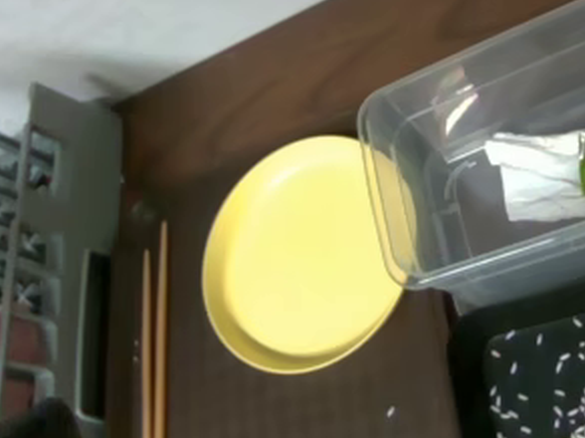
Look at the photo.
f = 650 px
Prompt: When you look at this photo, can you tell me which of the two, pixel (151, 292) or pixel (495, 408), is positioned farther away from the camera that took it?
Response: pixel (151, 292)

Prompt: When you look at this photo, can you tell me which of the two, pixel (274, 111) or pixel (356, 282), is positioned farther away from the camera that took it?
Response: pixel (274, 111)

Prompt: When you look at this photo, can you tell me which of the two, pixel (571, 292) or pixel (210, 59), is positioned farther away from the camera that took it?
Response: pixel (210, 59)

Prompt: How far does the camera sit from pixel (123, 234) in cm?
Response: 63.6

